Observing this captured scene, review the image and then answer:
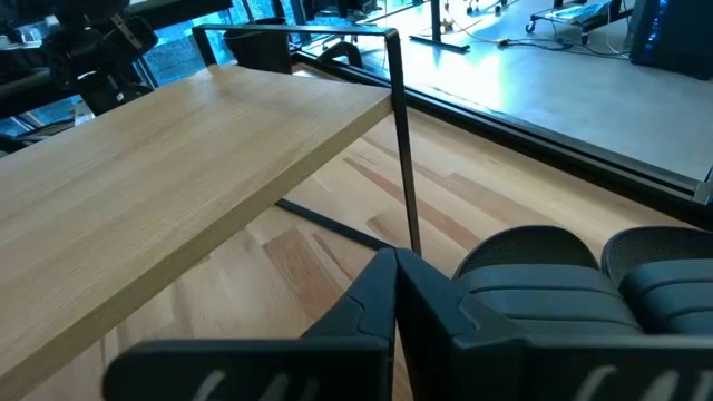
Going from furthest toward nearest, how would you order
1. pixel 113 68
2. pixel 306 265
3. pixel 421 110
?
pixel 113 68, pixel 421 110, pixel 306 265

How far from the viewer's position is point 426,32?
3.340 metres

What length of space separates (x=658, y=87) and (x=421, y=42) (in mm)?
1886

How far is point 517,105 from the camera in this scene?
218.1cm

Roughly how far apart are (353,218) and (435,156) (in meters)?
0.125

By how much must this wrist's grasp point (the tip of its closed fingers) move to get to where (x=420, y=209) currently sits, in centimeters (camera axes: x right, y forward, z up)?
(4.3, 23.4, 0.9)

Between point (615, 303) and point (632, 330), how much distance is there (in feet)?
0.059

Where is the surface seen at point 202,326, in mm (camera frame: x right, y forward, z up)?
(-127, 281, -100)

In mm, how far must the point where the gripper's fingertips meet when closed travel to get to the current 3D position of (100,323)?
103

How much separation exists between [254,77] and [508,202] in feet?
0.792

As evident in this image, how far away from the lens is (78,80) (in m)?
0.567

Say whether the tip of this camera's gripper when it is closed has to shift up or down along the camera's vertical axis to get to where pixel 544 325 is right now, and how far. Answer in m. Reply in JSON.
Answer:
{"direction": "down", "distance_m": 0.041}

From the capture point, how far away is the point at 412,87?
1.686 feet

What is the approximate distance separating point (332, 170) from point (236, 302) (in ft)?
0.613

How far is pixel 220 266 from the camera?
0.331 m

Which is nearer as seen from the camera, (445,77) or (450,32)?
(445,77)

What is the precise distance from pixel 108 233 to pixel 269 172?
7.1 centimetres

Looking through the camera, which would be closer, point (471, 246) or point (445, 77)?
point (471, 246)

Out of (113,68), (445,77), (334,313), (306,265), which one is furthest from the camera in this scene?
(445,77)

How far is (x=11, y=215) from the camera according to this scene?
0.175 m

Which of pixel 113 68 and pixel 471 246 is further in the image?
pixel 113 68

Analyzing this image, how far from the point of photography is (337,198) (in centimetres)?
37.9

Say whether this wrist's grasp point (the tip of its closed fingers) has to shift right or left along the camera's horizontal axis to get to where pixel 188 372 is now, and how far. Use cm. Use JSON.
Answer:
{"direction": "left", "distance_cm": 2.8}

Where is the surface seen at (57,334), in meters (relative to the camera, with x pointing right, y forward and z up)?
(-0.097, 0.113, -0.043)

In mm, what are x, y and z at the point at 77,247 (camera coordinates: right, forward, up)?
(-117, 146, -20)

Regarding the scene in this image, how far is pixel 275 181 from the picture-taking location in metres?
0.167

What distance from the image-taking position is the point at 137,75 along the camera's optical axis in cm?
60.9
